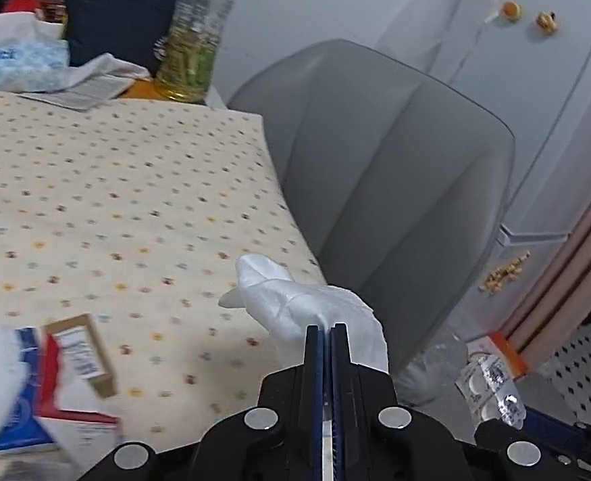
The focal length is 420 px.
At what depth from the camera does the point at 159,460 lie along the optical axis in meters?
0.07

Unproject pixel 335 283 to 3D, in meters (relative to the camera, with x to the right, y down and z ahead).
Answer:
(0.065, 0.070, 0.683)

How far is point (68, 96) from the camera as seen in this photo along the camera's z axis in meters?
0.48

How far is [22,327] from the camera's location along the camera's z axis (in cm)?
22.7

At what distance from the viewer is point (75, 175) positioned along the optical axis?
369 mm

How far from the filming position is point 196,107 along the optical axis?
0.56 meters

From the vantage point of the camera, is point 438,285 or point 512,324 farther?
point 512,324

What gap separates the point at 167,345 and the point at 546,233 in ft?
3.83

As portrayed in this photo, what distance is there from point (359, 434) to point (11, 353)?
0.630 ft

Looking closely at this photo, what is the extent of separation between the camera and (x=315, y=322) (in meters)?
0.14

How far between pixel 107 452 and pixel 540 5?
1.20 meters

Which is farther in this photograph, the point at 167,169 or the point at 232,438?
the point at 167,169

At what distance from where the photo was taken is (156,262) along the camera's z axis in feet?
1.05

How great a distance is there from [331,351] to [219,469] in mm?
57

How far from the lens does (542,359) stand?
4.325 ft

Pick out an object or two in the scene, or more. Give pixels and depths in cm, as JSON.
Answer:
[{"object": "table", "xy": [53, 192], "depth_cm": 33.8}, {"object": "face mask", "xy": [309, 304], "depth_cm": 14.0}]

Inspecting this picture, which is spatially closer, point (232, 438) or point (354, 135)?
point (232, 438)

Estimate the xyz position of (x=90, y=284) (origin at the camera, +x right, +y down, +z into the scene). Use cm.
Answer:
(-15.1, 3.2, 27.8)
